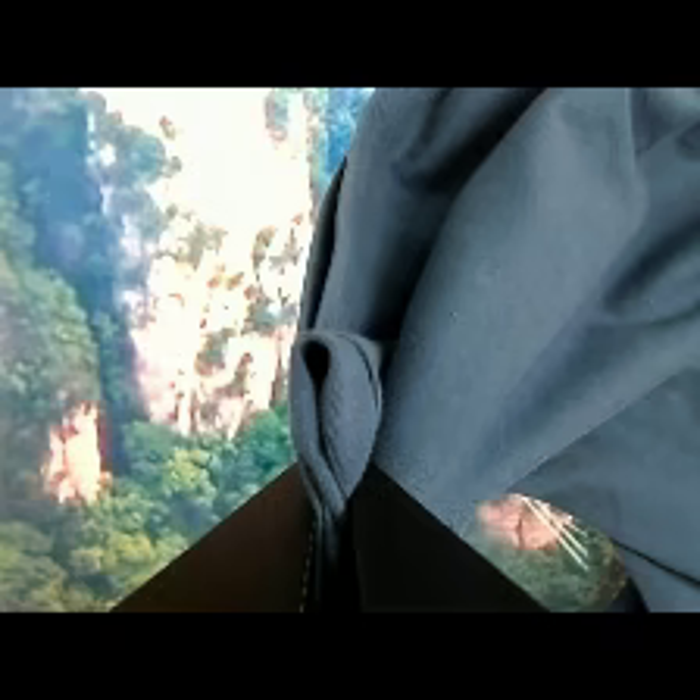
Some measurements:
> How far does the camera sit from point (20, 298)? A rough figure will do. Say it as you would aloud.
twelve inches
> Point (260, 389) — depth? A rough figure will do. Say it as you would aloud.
twelve inches
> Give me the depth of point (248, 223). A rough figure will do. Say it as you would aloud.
twelve inches
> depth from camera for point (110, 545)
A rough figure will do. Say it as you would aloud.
thirteen inches
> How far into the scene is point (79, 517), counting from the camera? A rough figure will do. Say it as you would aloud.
thirteen inches
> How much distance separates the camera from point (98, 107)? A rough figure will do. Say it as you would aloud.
twelve inches
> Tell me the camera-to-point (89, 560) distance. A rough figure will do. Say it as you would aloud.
thirteen inches
